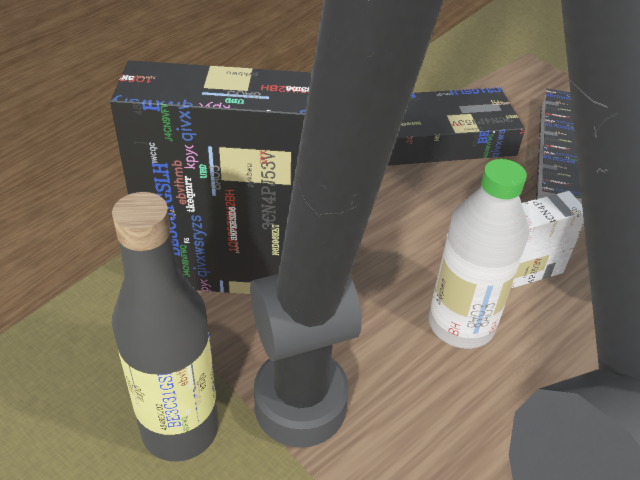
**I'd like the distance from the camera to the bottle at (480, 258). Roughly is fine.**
Approximately 55 centimeters

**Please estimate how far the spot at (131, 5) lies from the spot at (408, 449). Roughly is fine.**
Approximately 230 centimeters

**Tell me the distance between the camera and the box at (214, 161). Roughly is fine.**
Approximately 55 centimeters

